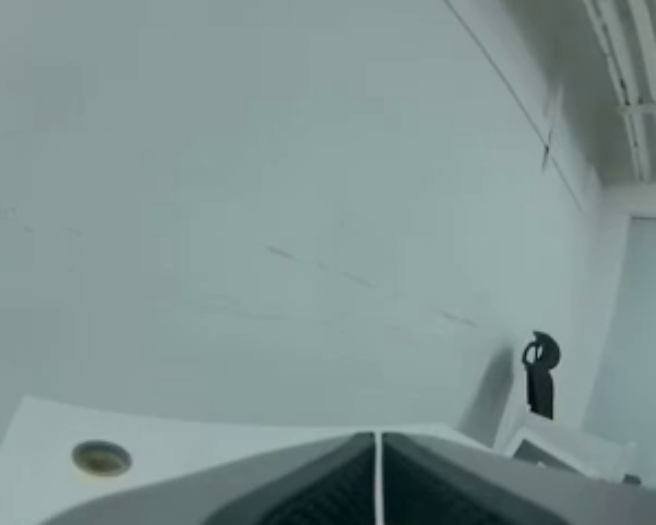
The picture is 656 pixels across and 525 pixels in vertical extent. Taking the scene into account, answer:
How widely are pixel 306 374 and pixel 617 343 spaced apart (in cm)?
244.7

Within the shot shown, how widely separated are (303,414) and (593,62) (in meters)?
3.182

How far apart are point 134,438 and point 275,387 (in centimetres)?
46.4

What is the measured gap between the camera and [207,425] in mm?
476

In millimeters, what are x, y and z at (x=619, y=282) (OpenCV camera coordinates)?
(2260, 144, 1979)

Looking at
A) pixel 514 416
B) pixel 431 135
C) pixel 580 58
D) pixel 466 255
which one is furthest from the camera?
pixel 580 58

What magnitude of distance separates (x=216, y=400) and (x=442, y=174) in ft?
3.186

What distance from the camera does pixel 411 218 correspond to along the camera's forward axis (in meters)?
1.019

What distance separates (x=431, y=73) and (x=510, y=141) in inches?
22.77

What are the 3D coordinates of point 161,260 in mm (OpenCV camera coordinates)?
(-341, -6, 659)

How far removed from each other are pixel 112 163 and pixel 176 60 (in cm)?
24.8

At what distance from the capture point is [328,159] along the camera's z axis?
2.753ft

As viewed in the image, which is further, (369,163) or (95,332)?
(369,163)

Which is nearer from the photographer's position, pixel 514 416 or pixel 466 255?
pixel 466 255

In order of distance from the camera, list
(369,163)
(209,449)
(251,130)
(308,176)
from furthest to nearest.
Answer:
(369,163)
(308,176)
(251,130)
(209,449)

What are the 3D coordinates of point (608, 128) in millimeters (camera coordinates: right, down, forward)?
(2527, -1282, 2267)

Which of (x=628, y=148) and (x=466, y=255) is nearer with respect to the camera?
(x=466, y=255)

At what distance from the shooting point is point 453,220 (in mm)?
1133

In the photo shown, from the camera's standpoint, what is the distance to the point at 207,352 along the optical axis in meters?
0.721

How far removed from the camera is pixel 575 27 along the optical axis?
1.733 m

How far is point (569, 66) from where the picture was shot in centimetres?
171.0

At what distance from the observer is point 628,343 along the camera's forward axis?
1.801 m

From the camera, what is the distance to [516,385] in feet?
5.325
